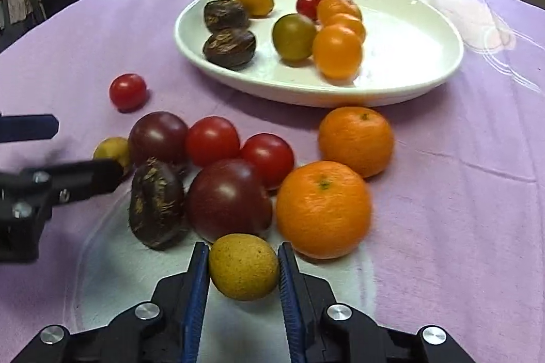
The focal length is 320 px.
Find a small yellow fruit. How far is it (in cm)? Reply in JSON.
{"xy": [244, 267], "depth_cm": 10.7}
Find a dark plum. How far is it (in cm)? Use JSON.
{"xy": [230, 200], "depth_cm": 13.5}
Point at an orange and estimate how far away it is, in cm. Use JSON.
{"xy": [324, 210], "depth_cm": 12.8}
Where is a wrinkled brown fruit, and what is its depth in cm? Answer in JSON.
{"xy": [157, 205], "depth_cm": 13.9}
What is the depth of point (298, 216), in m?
0.132
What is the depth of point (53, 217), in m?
0.177
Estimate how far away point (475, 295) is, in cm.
12.1
